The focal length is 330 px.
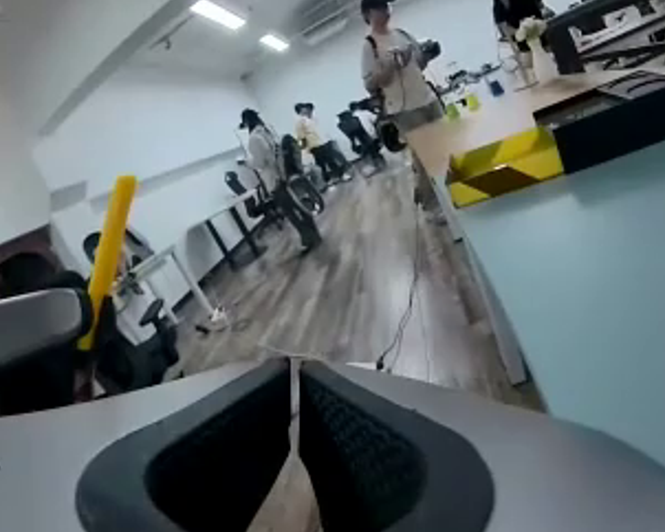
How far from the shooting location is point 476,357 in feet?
4.087

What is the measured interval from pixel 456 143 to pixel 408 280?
1069 mm

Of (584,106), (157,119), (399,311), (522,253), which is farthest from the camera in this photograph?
(157,119)

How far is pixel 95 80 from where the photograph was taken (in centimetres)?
171.4

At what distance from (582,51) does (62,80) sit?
10.588ft

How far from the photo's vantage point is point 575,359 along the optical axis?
0.755 feet

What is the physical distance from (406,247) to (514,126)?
151.7 cm

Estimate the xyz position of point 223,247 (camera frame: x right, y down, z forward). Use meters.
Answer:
(-1.307, -0.200, 3.876)

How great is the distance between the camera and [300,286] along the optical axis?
8.520 feet

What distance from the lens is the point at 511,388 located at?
104.9cm

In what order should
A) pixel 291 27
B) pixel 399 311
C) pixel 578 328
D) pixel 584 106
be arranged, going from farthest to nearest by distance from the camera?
pixel 291 27 → pixel 399 311 → pixel 584 106 → pixel 578 328

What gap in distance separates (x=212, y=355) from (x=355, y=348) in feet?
3.546

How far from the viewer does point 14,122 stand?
1.734 metres

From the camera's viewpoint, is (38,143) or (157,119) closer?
(38,143)

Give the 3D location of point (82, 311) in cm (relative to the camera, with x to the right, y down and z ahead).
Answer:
(-11.7, 2.6, 13.5)

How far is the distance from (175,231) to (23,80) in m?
2.121

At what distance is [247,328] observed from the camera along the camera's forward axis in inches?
92.17

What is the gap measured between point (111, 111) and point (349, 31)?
383.5 cm

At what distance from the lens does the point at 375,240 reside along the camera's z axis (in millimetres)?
2706

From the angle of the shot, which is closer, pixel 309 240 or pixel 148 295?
pixel 148 295

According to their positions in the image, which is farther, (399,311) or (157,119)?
(157,119)

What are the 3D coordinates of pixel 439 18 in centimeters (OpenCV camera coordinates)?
(183.2, -385.7, 431.0)

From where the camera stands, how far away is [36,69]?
1.620 metres
